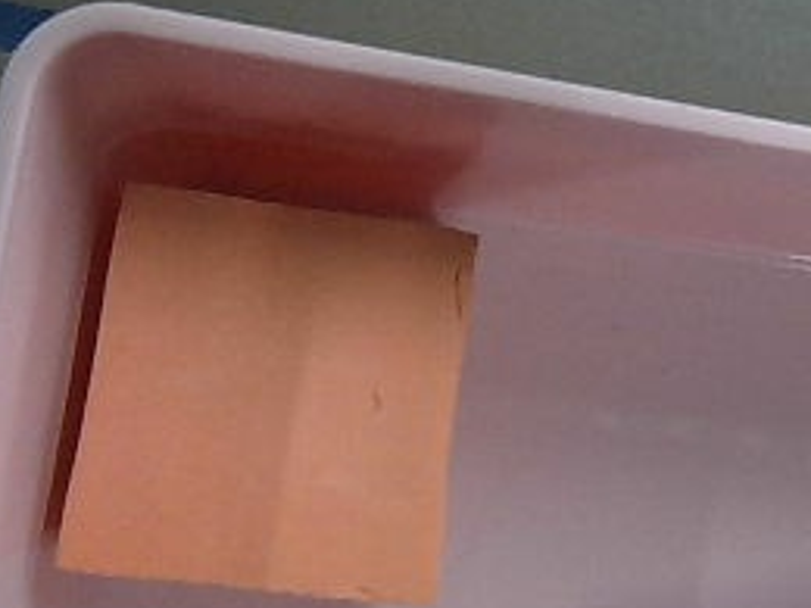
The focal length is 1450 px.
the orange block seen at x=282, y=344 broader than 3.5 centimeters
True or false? true
